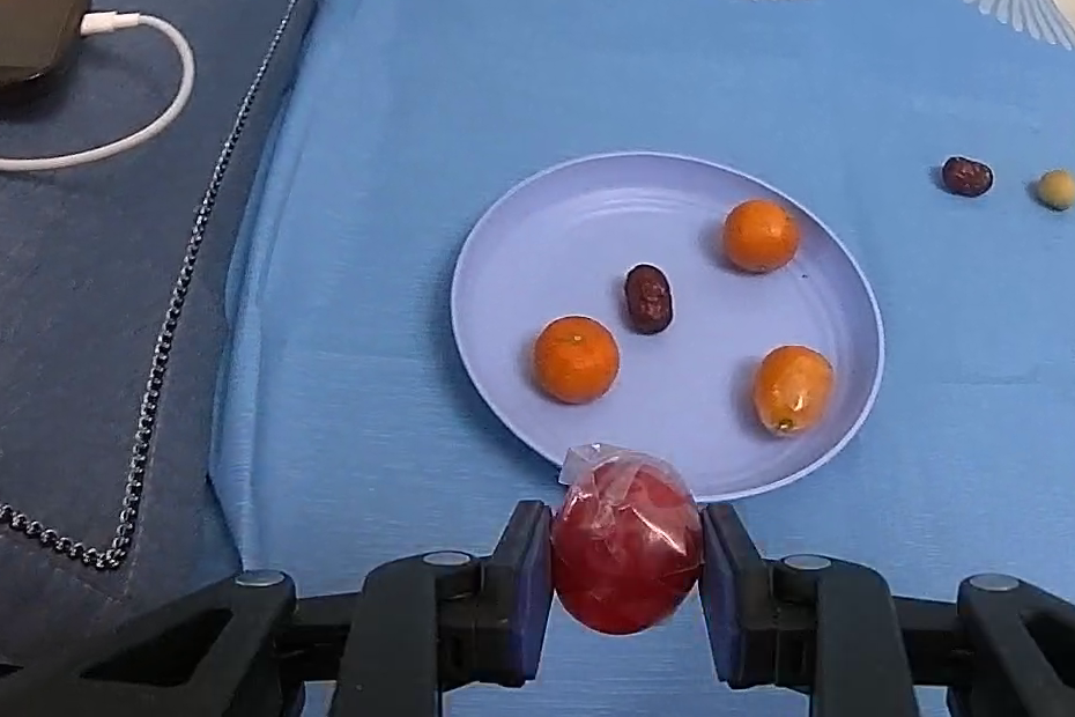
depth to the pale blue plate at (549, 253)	417mm
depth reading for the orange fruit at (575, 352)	361mm
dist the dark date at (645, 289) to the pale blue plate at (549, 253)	54mm
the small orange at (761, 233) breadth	38mm
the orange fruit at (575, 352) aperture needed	36mm
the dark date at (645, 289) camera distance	396mm
